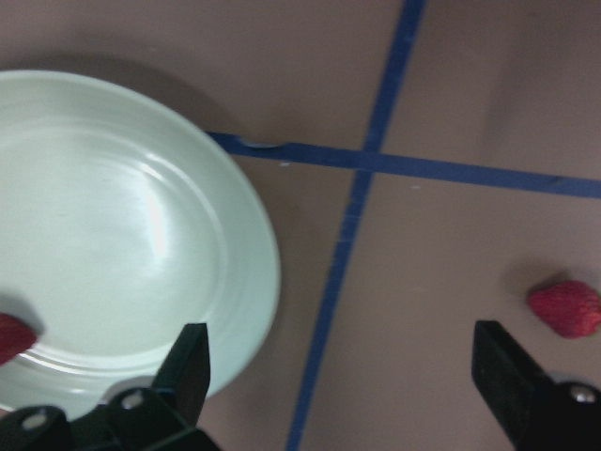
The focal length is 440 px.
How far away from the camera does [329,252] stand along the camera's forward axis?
0.238 metres

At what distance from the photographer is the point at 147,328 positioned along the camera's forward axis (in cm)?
24.0

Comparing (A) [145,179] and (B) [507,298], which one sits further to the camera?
(B) [507,298]

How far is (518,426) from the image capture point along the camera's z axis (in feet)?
0.361

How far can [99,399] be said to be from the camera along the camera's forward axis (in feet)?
0.813

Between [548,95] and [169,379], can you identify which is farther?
[548,95]

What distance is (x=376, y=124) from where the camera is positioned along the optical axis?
0.677 ft

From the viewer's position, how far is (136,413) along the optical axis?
9.5cm

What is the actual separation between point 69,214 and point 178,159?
65 millimetres

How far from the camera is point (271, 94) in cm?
19.7

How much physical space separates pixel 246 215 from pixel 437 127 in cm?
10.0

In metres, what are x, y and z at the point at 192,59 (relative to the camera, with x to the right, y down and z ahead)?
(-0.049, -0.070, 0.188)

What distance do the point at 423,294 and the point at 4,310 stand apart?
229 millimetres

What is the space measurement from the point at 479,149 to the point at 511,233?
0.181 feet

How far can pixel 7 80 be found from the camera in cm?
16.7

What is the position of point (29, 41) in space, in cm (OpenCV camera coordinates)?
(-11.4, -7.5, 18.0)

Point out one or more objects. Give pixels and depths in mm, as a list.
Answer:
- plate [123,235]: 217 mm

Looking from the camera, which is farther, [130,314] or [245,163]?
[130,314]
